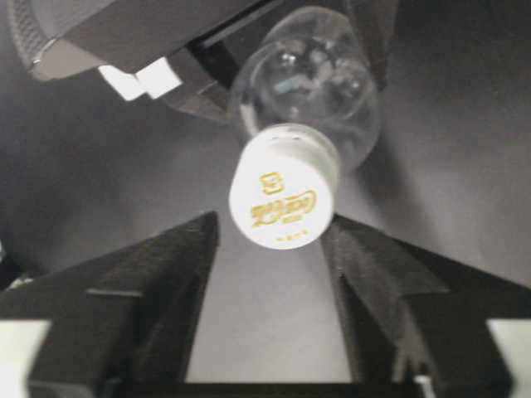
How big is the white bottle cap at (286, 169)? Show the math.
True span: about 4.0 cm
Edge pixels: (274, 249), (293, 123)
Span in the image = sqrt((293 - 274)^2 + (249 - 123)^2) = 127 px
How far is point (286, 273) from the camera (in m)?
0.401
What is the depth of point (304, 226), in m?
0.157
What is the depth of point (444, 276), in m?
0.095
